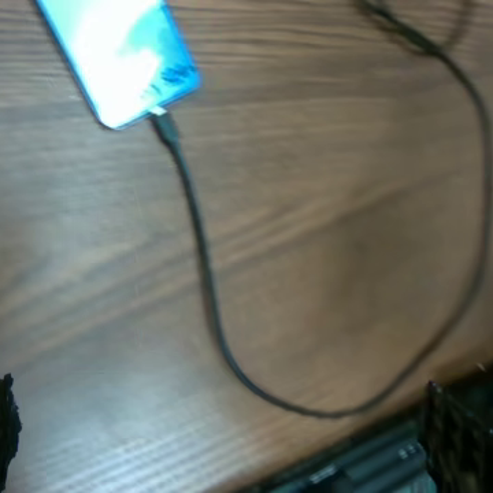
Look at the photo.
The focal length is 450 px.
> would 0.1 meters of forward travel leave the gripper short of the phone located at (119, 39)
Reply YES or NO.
YES.
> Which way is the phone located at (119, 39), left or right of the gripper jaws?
left
